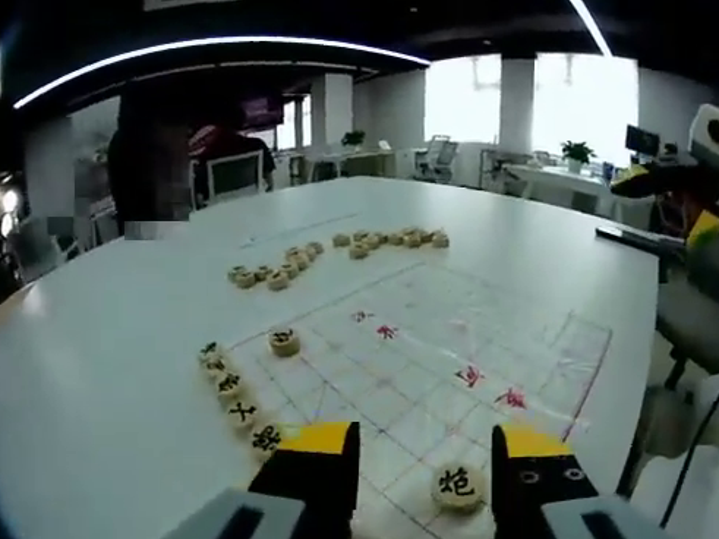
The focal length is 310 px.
What is the depth value of point (406, 60)?
1) 198.1 in
2) 122.6 in
Answer:
1)
What is the depth value of the chessboard at (422, 353)?
1) 19.4 in
2) 9.2 in
3) 13.4 in
Answer:
2)
What is the depth value of point (229, 279)?
1) 15.7 in
2) 23.1 in
Answer:
1)
